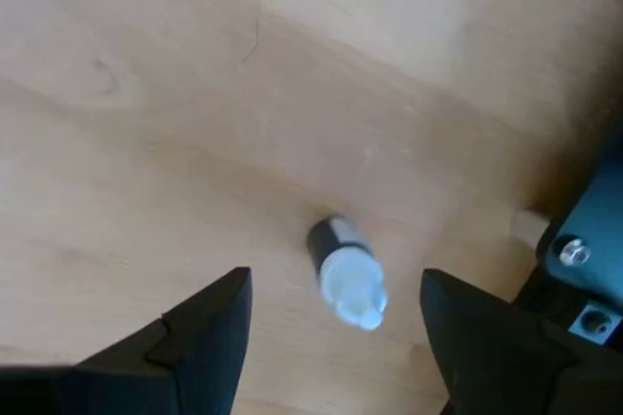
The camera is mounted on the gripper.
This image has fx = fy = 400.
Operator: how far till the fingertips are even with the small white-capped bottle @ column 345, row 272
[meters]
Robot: 0.005 m.
